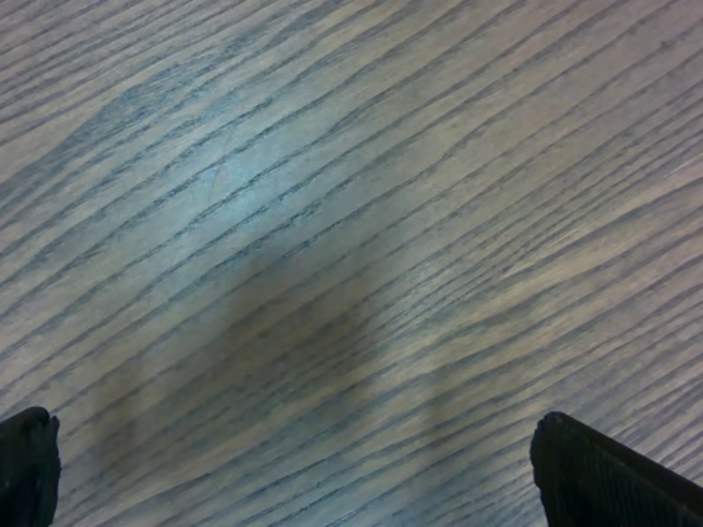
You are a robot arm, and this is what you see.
**How far are the point at x=501, y=176 and the point at x=135, y=385 from each other?
(A) 8.0 cm (B) 14.7 cm**
B

**How far are the point at x=93, y=75 and the point at x=519, y=374 from each other?
(A) 25.4 cm (B) 18.1 cm (C) 12.9 cm**
B

**How far are the point at x=287, y=350 and the point at x=53, y=264 from each other?
(A) 8.3 cm (B) 4.9 cm (C) 14.1 cm (D) 2.9 cm**
A

**Let me know the depth of the point at x=93, y=75.
(A) 23.5 cm (B) 15.1 cm**
B

